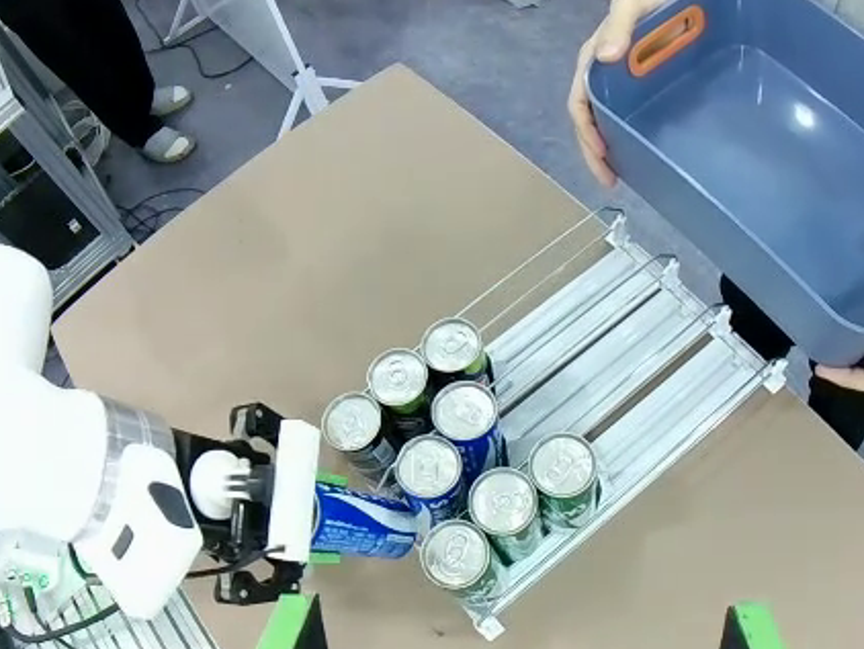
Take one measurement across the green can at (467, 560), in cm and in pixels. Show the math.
Physical size ≈ 4.8 cm
Endpoints: (441, 587), (487, 541)
Size in pixels = sqrt((487 - 441)^2 + (587 - 541)^2) = 65 px
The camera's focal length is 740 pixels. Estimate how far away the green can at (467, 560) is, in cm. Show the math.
Depth = focal length * physical size / size in pixels = 740 * 4.8 / 65 = 54.6 cm
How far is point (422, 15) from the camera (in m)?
2.201
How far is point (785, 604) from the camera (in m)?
0.624
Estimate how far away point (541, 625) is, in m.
0.643
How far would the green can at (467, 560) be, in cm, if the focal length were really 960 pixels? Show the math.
Depth = focal length * physical size / size in pixels = 960 * 4.8 / 65 = 70.9 cm
